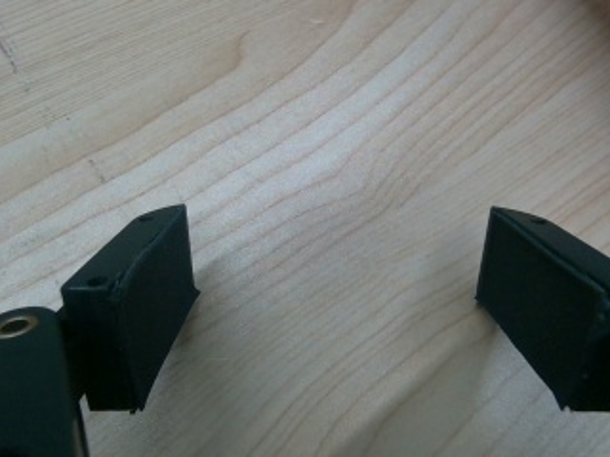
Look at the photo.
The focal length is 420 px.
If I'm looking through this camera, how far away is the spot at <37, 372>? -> 0.053 meters
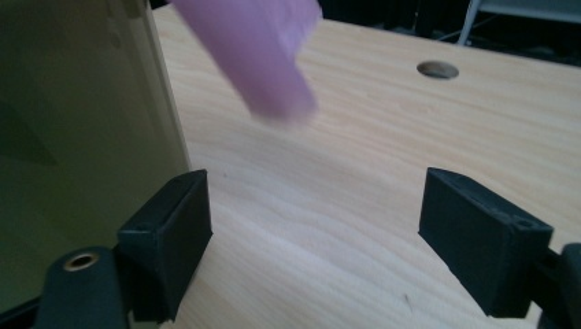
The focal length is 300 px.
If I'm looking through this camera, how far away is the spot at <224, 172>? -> 0.261 meters
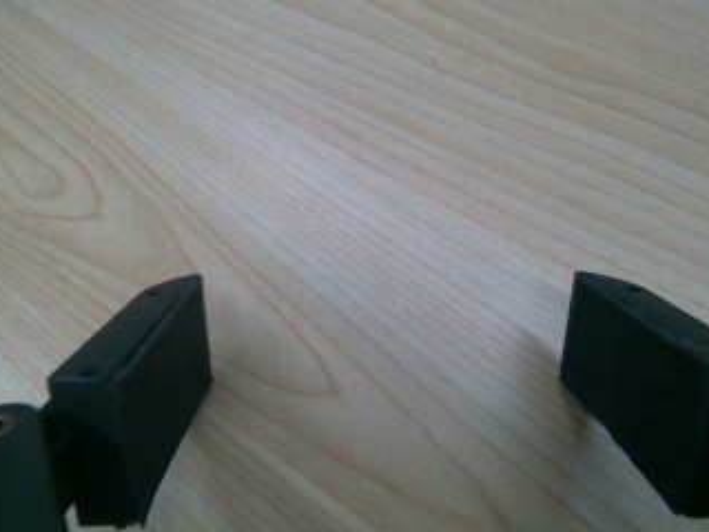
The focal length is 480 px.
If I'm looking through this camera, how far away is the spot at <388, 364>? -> 0.104 meters
